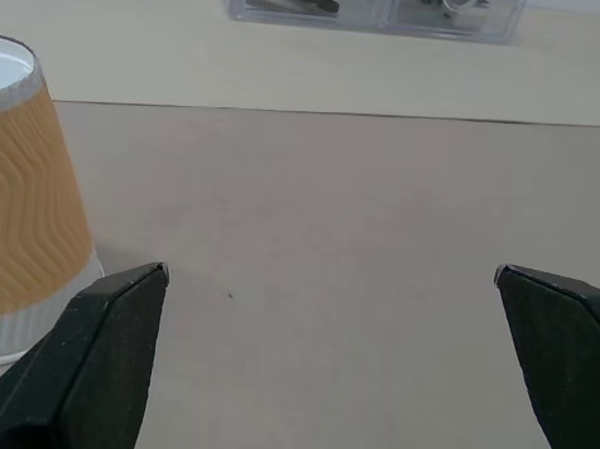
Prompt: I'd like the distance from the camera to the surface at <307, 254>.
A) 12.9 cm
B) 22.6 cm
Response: B) 22.6 cm

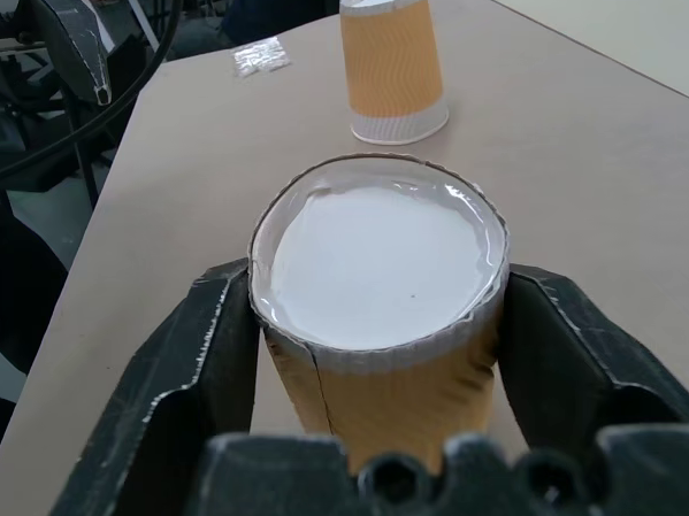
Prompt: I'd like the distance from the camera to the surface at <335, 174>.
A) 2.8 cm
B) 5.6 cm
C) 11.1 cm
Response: C) 11.1 cm

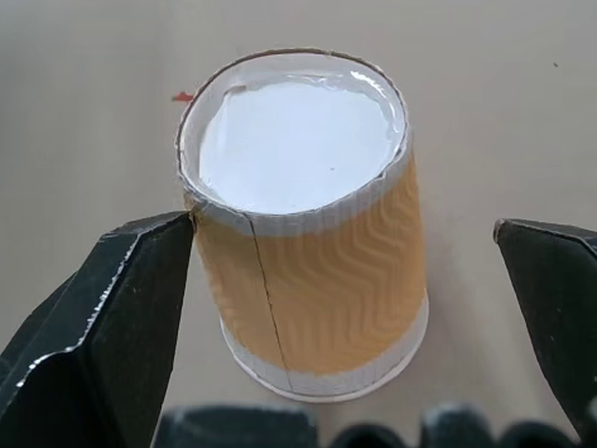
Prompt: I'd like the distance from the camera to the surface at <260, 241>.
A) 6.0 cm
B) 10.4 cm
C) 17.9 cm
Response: B) 10.4 cm

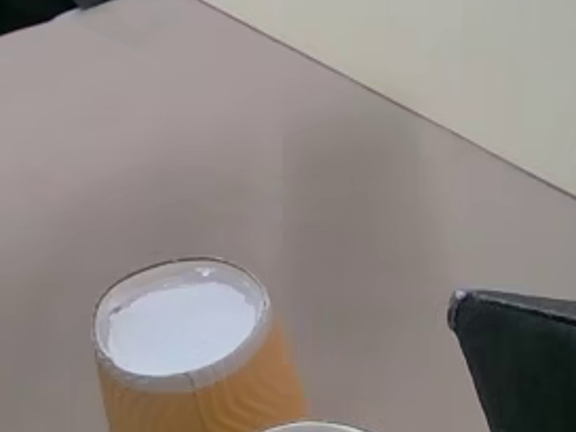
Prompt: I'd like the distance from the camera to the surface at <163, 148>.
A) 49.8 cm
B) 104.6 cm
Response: A) 49.8 cm

